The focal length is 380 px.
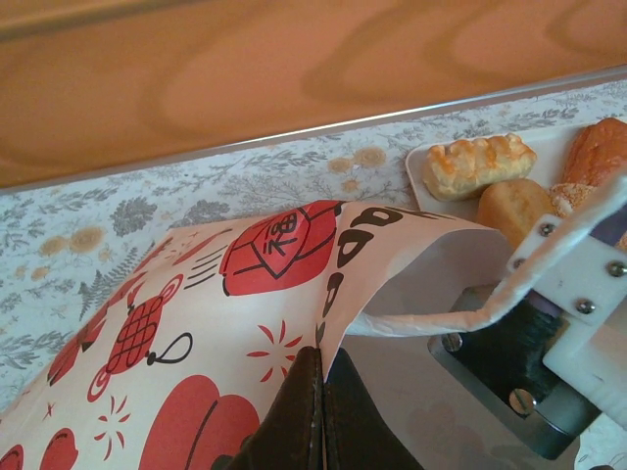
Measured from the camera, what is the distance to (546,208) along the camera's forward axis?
0.339 meters

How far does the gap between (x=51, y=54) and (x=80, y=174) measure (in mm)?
164

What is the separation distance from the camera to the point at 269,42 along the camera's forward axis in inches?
18.30

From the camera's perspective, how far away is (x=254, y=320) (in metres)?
0.141

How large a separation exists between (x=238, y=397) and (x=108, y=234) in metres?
0.397

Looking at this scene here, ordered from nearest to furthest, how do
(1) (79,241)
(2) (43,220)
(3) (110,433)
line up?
(3) (110,433) < (1) (79,241) < (2) (43,220)

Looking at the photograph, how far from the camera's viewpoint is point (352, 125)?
0.529m

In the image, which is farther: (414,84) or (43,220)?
(414,84)

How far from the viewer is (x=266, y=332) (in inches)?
5.32

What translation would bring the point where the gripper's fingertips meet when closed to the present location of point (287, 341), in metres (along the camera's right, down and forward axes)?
(-0.011, 0.003, 0.032)

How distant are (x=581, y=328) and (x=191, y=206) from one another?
0.438 m

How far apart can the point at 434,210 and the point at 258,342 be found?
1.045 feet

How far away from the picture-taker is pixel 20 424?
192 mm

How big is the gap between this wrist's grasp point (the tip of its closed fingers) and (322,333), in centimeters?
0.9

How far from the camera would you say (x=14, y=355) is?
14.43 inches

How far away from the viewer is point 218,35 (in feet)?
1.478

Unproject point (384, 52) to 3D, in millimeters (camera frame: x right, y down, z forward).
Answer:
(91, -236, 494)

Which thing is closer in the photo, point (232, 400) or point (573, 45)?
point (232, 400)

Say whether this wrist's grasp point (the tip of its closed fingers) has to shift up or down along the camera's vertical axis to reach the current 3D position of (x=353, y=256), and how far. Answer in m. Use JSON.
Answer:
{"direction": "up", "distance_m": 0.026}

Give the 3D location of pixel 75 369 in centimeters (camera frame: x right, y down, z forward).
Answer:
(-12.0, 6.9, 19.1)

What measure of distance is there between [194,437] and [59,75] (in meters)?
0.498

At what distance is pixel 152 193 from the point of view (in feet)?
1.600

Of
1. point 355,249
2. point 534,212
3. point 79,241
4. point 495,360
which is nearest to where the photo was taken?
point 495,360

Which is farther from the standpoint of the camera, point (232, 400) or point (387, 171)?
point (387, 171)

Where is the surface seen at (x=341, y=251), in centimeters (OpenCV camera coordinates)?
(0.9, 0.6, 12.9)

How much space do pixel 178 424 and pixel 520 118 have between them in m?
0.525

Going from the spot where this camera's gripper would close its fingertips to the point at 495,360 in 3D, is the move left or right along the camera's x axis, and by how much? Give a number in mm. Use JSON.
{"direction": "right", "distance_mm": 42}
